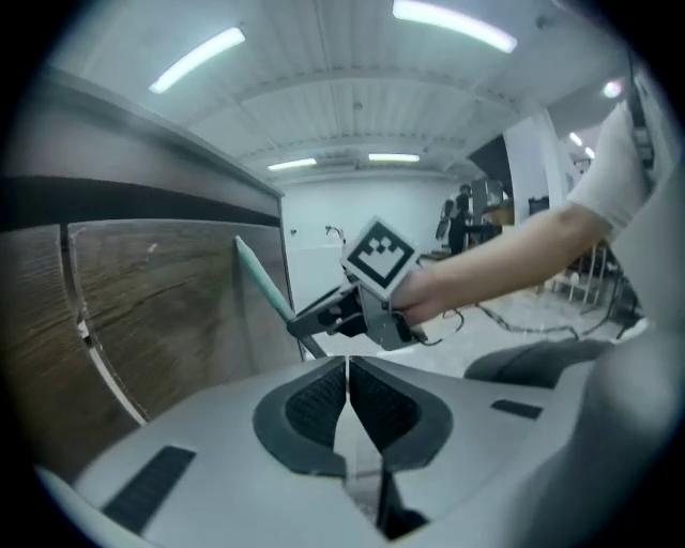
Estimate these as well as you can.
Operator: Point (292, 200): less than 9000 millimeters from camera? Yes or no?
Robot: yes
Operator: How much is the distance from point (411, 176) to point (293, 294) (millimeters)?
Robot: about 4853 millimeters
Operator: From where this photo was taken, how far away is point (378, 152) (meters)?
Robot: about 3.480 meters
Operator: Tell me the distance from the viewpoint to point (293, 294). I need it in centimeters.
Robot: about 187.5 centimeters
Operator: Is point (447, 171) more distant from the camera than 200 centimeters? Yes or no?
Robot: yes
